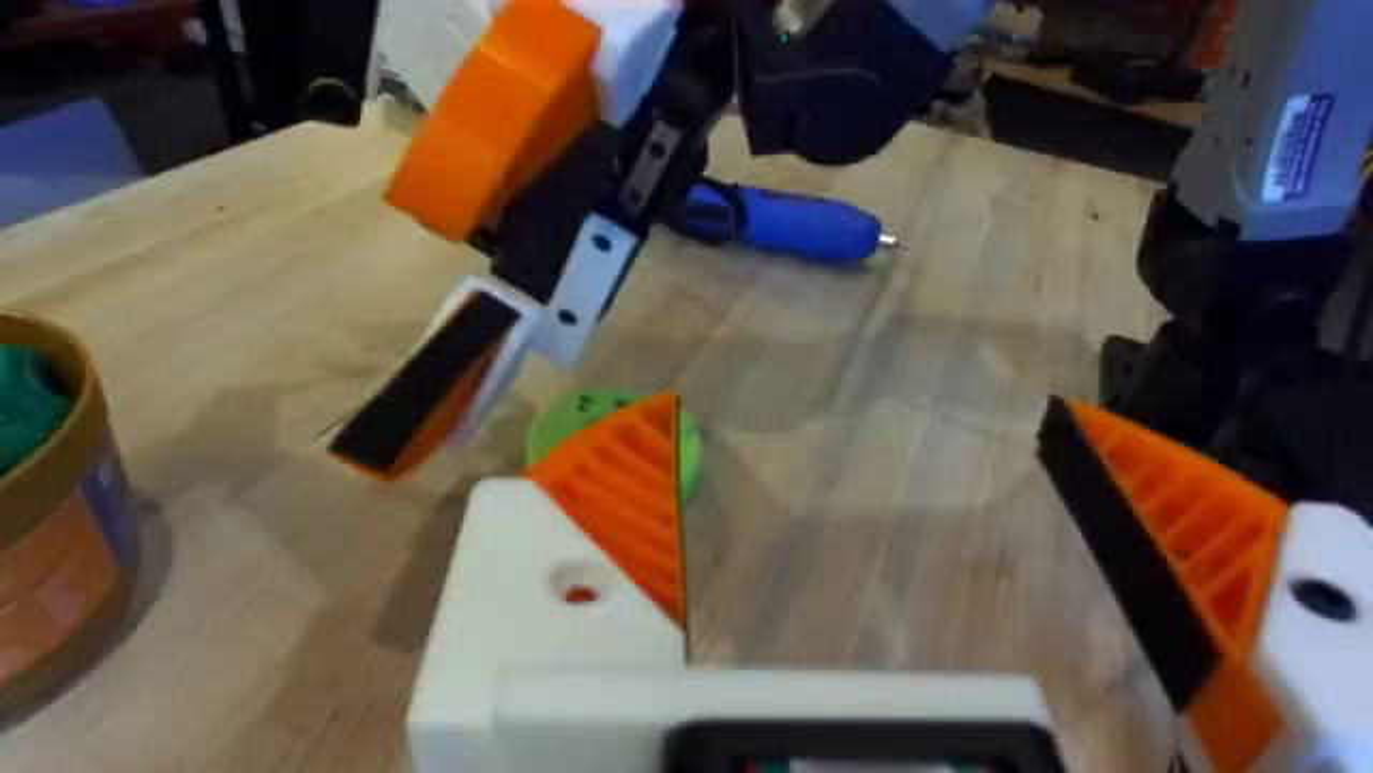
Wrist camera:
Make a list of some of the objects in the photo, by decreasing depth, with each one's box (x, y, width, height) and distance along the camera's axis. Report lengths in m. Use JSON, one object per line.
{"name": "blue screwdriver", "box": [665, 178, 236, 88], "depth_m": 0.586}
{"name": "green round disc", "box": [526, 389, 178, 113], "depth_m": 0.410}
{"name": "brown cylindrical container", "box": [0, 313, 137, 402], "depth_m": 0.258}

